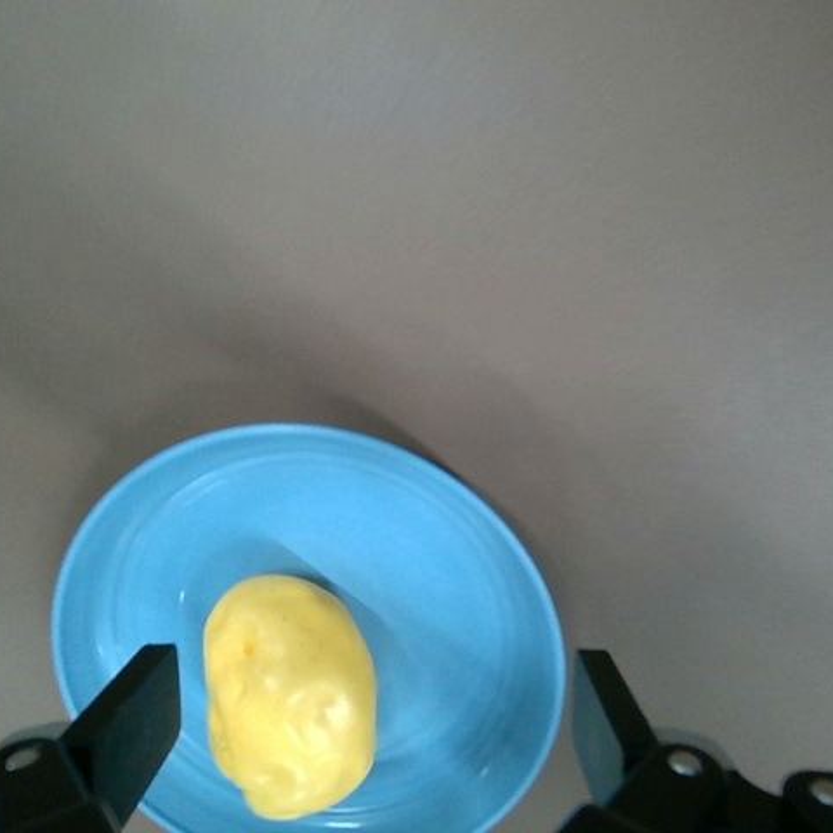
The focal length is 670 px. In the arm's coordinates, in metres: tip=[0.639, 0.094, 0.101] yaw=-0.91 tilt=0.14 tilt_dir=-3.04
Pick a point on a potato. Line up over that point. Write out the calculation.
Potato: pixel (288, 695)
Going straight down, the gripper lands at: (411, 524)
Gap right in the picture ≈ -0.039 m
Gap up in the picture ≈ -0.045 m
Picture right, in the arm's axes = (cos(yaw), sin(yaw)) = (cos(-0.91), sin(-0.91)) = (0.614, -0.790)
Picture up, in the arm's axes = (-sin(yaw), cos(yaw)) = (0.790, 0.614)
Move = gap right * picture right + gap up * picture up = -0.039 * (0.614, -0.790) + (-0.045) * (0.790, 0.614) = (-0.059, 0.003) m
Goal = tip + move = (0.639, 0.094) + (-0.059, 0.003) = (0.580, 0.097) m
Distance to move = sqrt((-0.059)^2 + 0.003^2) = 0.059 m
Already lined up (within 0.02 m)? 0.059 >= 0.02, so no
